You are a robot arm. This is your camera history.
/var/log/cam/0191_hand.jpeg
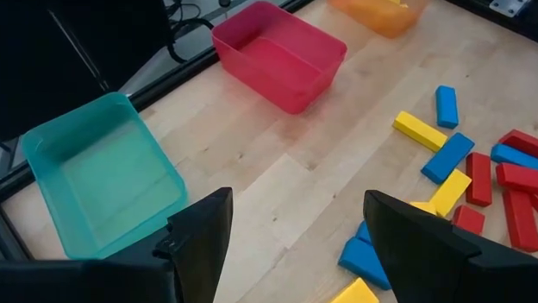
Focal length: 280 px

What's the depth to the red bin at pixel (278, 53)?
50 centimeters
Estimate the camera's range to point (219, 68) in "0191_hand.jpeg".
48 centimeters
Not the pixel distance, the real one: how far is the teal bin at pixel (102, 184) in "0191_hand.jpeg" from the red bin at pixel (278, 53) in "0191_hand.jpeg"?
35 centimeters
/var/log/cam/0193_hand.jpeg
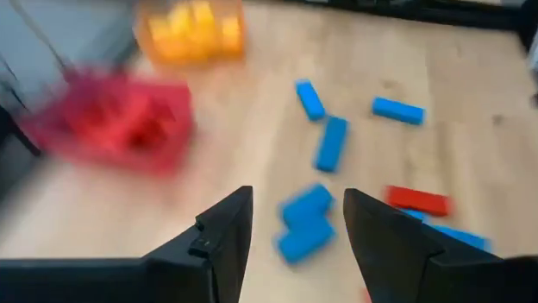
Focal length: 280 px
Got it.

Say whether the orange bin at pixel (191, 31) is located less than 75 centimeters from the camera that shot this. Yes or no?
yes
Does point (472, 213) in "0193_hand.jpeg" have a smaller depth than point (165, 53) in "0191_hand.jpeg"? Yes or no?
yes
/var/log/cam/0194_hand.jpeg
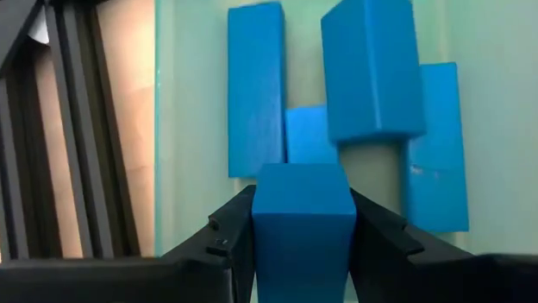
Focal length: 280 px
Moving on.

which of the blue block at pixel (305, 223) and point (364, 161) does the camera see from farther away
point (364, 161)
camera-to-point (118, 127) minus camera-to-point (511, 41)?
4 centimeters
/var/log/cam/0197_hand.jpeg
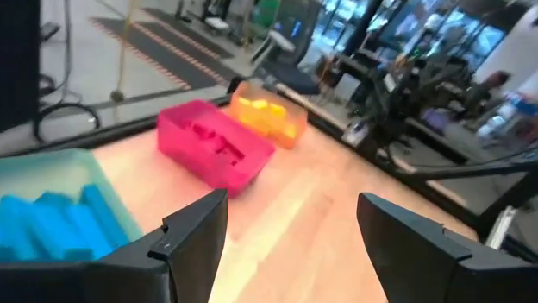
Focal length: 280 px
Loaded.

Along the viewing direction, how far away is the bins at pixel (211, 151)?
43 centimeters
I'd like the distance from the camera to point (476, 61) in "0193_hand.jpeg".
52 centimeters
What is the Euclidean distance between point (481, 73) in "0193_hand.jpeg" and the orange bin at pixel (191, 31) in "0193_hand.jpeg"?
53 centimeters
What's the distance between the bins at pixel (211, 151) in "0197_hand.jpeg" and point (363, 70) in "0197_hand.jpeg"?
106 centimeters
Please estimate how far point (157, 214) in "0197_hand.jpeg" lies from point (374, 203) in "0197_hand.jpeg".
35 centimeters
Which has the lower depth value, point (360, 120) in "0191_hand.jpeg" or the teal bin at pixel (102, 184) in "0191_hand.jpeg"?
the teal bin at pixel (102, 184) in "0191_hand.jpeg"
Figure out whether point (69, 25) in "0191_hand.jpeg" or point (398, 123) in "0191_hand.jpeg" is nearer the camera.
point (398, 123) in "0191_hand.jpeg"
